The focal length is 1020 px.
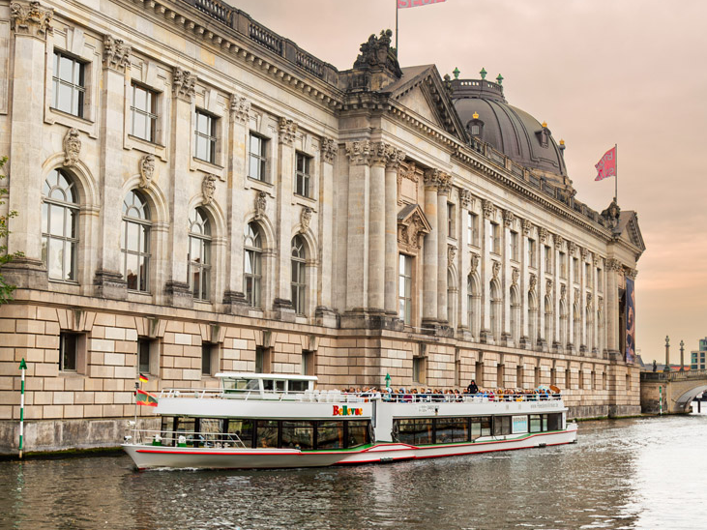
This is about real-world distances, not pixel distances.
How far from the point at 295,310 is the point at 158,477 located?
26281 mm

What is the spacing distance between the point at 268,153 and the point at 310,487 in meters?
28.7

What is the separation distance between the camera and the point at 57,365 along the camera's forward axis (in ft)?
130

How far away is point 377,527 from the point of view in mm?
23346

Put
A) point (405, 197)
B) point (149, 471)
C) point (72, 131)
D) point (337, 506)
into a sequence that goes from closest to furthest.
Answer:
point (337, 506)
point (149, 471)
point (72, 131)
point (405, 197)

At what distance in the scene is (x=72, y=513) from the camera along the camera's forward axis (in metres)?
23.5

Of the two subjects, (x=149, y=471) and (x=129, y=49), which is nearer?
(x=149, y=471)

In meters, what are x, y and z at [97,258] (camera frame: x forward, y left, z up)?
(42.69, 10.84, 0.27)

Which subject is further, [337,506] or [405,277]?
[405,277]

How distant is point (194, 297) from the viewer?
163 feet

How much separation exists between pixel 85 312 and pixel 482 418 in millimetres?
20801

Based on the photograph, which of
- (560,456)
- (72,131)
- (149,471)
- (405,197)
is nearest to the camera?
(149,471)

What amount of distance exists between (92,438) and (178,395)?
250 inches

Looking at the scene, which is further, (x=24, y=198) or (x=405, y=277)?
(x=405, y=277)

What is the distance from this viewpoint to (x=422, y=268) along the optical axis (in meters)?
71.6

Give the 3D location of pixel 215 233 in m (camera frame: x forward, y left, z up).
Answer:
(51.30, 7.00, 1.59)

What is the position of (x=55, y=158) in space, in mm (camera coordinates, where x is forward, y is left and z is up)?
(40951, 12119, 4348)

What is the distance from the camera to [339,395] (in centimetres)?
4017

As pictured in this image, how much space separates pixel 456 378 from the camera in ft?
252

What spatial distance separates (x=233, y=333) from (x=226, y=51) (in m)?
14.3

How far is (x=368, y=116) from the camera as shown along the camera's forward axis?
63314 millimetres

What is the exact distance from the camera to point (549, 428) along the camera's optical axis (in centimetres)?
5950

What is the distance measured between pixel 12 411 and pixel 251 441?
29.9ft
